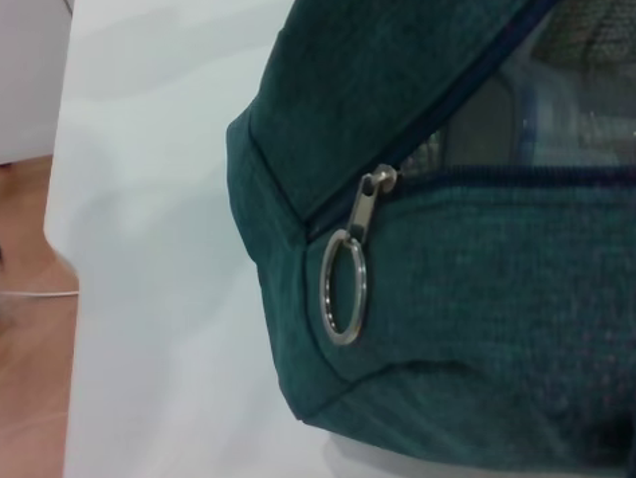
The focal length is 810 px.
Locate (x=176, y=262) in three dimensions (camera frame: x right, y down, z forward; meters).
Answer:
(-0.075, 0.012, 0.432)

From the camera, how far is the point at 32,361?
1435mm

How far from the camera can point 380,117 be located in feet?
0.677

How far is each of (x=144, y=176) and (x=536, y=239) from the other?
35.3cm

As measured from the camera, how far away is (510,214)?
181mm

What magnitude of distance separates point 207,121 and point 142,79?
0.082 meters

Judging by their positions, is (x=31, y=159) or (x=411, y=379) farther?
(x=31, y=159)

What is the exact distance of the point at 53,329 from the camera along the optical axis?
4.861ft

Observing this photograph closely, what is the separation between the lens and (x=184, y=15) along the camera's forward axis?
0.638m

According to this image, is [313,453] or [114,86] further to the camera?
[114,86]

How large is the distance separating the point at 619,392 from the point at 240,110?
15.60 inches

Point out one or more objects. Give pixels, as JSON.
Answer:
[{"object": "clear lunch box", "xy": [587, 114]}]

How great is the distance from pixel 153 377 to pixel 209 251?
3.19 inches

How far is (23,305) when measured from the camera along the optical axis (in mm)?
1543

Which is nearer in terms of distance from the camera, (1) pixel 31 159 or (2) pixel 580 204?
(2) pixel 580 204

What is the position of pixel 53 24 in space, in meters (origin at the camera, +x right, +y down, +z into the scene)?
(-0.529, -0.428, 1.627)

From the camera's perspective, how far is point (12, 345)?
1.471 m

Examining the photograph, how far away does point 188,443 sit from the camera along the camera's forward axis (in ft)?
1.145
